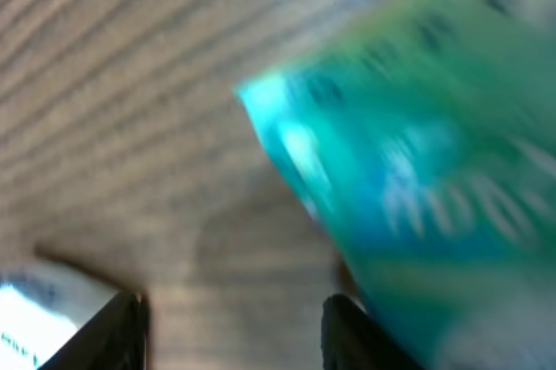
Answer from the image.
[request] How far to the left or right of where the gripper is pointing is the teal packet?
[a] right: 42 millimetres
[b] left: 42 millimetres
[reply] a
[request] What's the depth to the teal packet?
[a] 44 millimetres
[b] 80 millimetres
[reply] b
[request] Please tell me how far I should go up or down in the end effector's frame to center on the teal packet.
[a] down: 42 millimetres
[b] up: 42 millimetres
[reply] b
